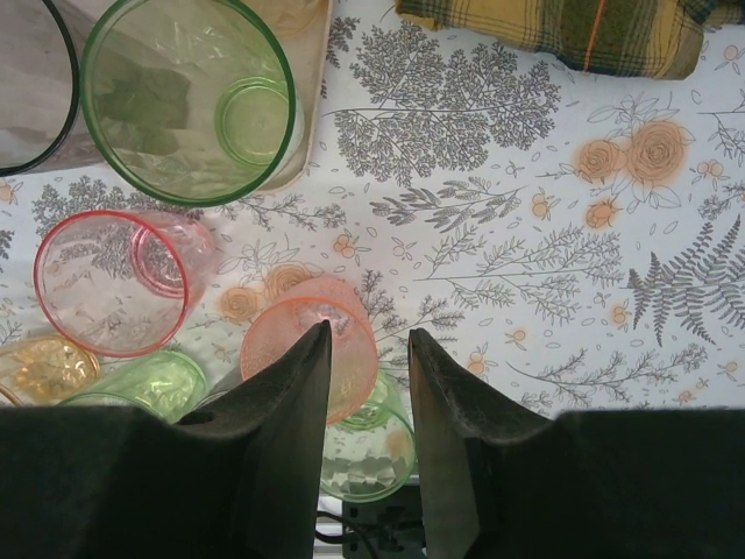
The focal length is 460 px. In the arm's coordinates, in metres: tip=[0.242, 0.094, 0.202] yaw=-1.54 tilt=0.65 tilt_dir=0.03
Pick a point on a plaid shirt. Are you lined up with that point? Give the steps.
Plaid shirt: at (614, 37)
Where the gripper would land if lowered straight down: (374, 247)
Offset right in the picture ≈ 0.149 m
Offset up in the picture ≈ 0.136 m
Picture right, in the arm's axes = (cos(yaw), sin(yaw)) = (cos(-1.54), sin(-1.54)) = (0.031, -1.000)
Picture up, in the arm's axes = (-sin(yaw), cos(yaw)) = (1.000, 0.031)
Move = offset right * picture right + offset up * picture up = 0.149 * (0.031, -1.000) + 0.136 * (1.000, 0.031) = (0.141, -0.145) m
Target = tip + move = (0.242, 0.094) + (0.141, -0.145) = (0.383, -0.051) m
Length of the move = sqrt(0.141^2 + (-0.145)^2) = 0.202 m
Lined up (within 0.02 m)? 0.202 >= 0.02, so no
